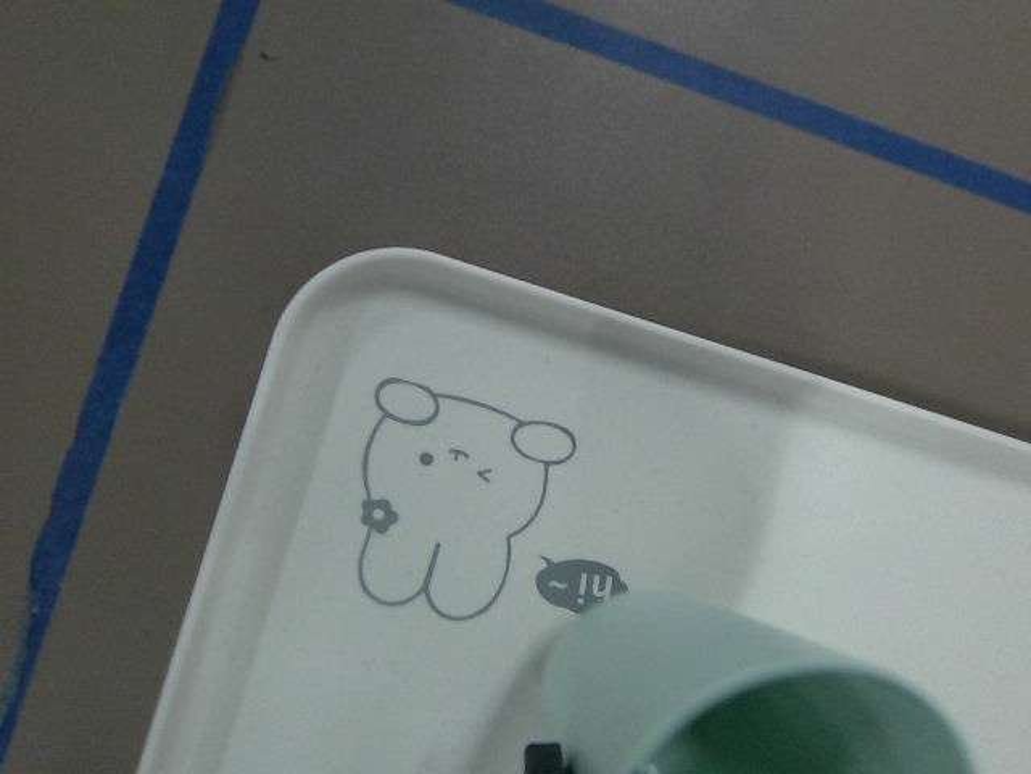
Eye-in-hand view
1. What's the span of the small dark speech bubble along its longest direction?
1.0 inches.
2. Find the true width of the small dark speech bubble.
0.6 inches.
